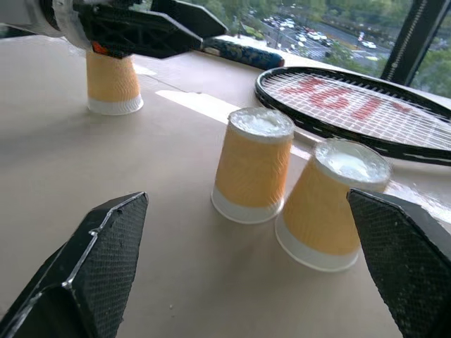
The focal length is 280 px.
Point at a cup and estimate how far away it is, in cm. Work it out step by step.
Location: (248, 193)
Edge pixels: (242, 223), (266, 108)
Size in the image = sqrt((266 - 242)^2 + (223 - 108)^2) = 117 px
Actual size ≈ 10.1 cm
Depth = focal length * actual size / size in the image = 280 * 10.1 / 117 = 24.2 cm
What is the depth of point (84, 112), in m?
0.361
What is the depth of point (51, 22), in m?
0.221
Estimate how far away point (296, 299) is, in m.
0.191
